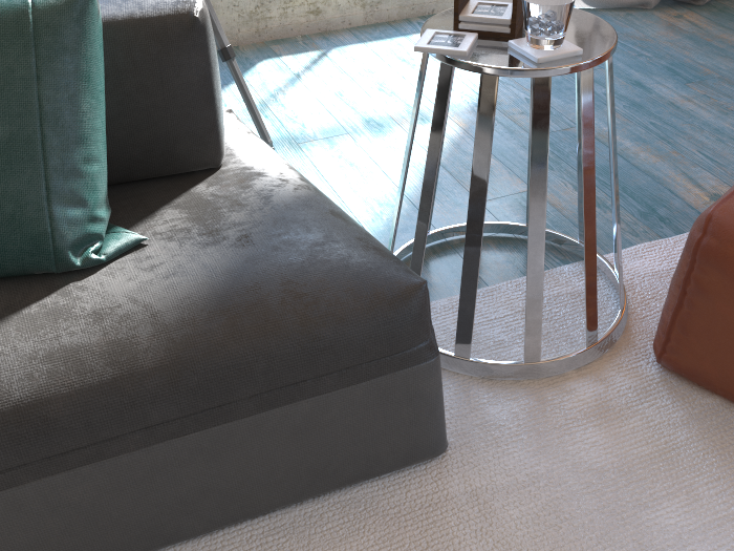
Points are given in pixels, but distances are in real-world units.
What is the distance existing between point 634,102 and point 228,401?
195 centimetres

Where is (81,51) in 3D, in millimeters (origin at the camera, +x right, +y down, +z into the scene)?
(-447, -349, 1457)

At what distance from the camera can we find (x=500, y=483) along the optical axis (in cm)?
160

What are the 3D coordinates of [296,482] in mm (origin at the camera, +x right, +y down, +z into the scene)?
(-116, 339, 1534)

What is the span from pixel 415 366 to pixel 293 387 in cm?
21

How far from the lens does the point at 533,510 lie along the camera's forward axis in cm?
155

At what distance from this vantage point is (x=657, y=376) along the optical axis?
1.82m

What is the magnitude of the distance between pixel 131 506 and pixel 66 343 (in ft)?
0.90

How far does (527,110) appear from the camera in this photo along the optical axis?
112 inches

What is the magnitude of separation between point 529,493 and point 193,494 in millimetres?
559

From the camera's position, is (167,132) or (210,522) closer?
(210,522)

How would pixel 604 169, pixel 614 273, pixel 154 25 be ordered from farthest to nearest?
pixel 604 169 → pixel 614 273 → pixel 154 25

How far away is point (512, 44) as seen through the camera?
1.62 m

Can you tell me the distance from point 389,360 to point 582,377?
511 millimetres

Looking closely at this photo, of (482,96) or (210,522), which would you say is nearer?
(210,522)

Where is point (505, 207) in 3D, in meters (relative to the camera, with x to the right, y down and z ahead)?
(0.36, -0.17, 2.37)

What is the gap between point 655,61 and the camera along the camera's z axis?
315 centimetres

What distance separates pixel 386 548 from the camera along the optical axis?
1.49 meters

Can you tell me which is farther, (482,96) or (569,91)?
(569,91)

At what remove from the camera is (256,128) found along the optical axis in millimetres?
2600

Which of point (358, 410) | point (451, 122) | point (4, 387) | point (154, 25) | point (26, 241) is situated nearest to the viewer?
point (4, 387)

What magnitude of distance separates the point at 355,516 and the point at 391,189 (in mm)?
1113

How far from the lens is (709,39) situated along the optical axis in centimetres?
331
